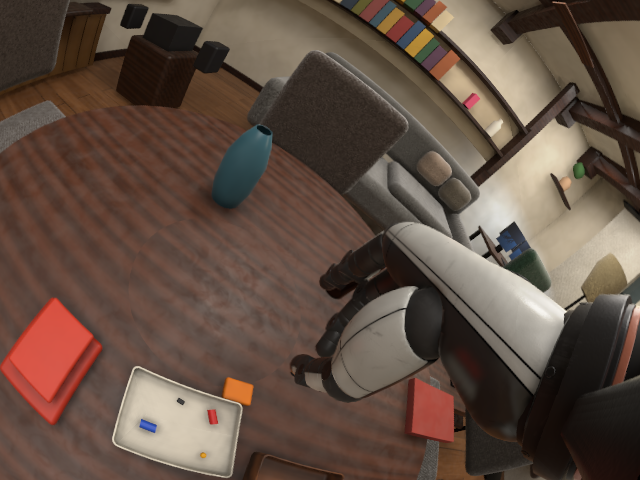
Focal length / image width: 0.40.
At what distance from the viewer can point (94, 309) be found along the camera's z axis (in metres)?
0.29

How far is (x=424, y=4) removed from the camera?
1.72 meters

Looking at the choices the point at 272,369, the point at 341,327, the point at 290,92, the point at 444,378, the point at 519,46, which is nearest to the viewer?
the point at 341,327

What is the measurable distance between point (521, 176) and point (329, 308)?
13.270ft

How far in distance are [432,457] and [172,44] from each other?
2.83m

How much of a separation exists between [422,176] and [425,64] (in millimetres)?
1250

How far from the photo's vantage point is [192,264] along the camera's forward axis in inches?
17.97

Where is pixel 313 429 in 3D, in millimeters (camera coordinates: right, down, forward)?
(-12, 355, 392)

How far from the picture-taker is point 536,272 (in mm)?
1939

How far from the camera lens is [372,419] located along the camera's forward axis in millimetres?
475

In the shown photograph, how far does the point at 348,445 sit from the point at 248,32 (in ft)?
13.86

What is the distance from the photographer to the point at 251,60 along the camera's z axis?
2.99 meters

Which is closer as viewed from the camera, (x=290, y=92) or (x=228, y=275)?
(x=228, y=275)

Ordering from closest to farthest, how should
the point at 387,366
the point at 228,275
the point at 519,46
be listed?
1. the point at 387,366
2. the point at 228,275
3. the point at 519,46

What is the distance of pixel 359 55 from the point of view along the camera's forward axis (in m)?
2.71

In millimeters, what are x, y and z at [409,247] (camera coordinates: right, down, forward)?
(47, 4, 129)

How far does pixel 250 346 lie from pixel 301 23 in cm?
373.3

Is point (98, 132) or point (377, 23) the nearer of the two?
point (98, 132)

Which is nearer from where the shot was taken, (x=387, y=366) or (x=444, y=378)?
(x=387, y=366)

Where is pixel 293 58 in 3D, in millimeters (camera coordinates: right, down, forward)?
(-360, -2469, 2891)

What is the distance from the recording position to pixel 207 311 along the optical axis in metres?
0.42

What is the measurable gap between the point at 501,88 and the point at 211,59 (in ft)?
11.27

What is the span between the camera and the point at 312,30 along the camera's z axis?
260.4 cm
